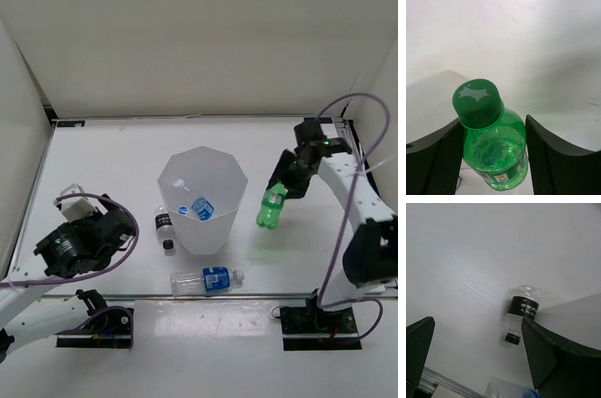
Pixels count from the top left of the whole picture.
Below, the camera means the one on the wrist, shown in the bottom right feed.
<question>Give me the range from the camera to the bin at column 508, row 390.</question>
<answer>369 mm</answer>
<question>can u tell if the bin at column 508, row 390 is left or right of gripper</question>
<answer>right</answer>
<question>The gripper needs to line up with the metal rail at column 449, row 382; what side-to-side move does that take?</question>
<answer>66 mm left</answer>
